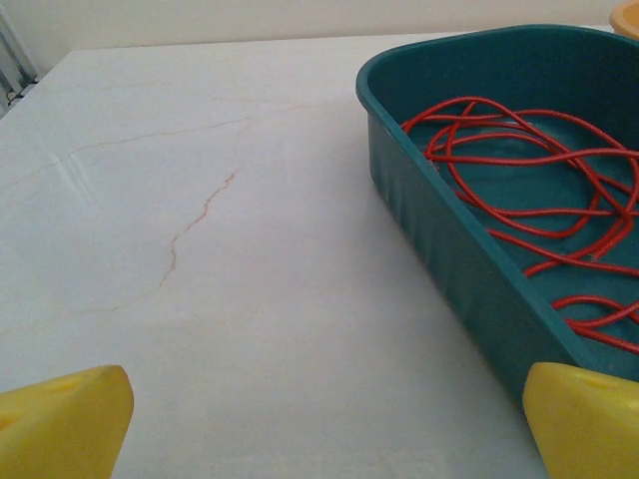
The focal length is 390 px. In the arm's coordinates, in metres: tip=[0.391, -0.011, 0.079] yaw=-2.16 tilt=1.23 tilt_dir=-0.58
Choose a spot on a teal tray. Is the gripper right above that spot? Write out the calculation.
Teal tray: at (580, 72)
Spot straight below the gripper: (331, 464)
Gap right in the image ≈ 0.158 m
Gap up in the image ≈ 0.198 m
Image right, in the arm's axes = (cos(yaw), sin(yaw)) = (cos(-2.16), sin(-2.16)) = (-0.556, -0.831)
Image up, in the arm's axes = (-sin(yaw), cos(yaw)) = (0.831, -0.556)
Move = gap right × image right + gap up × image up = 0.158 × (-0.556, -0.831) + 0.198 × (0.831, -0.556) = (0.077, -0.241) m
Target = tip + move = (0.391, -0.011) + (0.077, -0.241) = (0.468, -0.252) m
Length of the move = √(0.077² + (-0.241)²) = 0.253 m
Lined up (within 0.02 m)? 0.253 ≥ 0.02, so no
